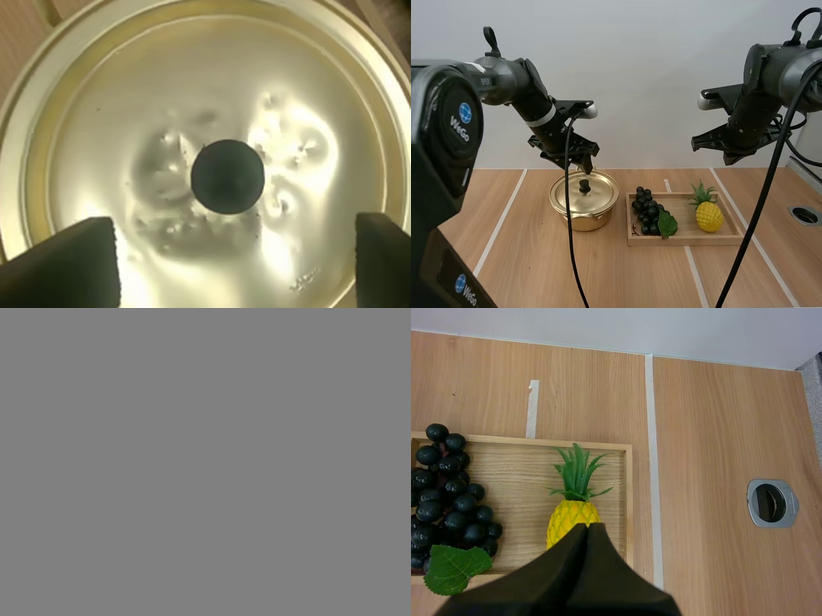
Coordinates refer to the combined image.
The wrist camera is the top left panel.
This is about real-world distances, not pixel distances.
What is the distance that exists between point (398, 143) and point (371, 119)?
0.59 inches

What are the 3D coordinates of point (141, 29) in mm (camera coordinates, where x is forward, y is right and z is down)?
(202, -25, -49)

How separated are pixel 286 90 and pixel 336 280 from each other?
0.078m

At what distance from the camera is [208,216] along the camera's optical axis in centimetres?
19.4

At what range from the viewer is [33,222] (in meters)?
0.199

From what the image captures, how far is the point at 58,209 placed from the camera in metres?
0.202

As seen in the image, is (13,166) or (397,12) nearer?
(13,166)

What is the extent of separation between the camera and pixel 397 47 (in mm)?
250

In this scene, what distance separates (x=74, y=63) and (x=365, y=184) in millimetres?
123

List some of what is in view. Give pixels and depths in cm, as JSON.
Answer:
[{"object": "black knob", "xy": [226, 175], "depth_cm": 17.2}]

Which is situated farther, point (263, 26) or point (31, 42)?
point (31, 42)

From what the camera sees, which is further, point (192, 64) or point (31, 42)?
point (31, 42)

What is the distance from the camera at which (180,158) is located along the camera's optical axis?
19.6 cm

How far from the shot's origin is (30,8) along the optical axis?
277 mm

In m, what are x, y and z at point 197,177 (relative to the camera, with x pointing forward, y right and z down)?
(0.173, -0.002, 0.008)

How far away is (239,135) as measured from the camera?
0.197 metres

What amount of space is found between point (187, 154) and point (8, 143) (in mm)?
64

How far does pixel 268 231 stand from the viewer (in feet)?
0.642
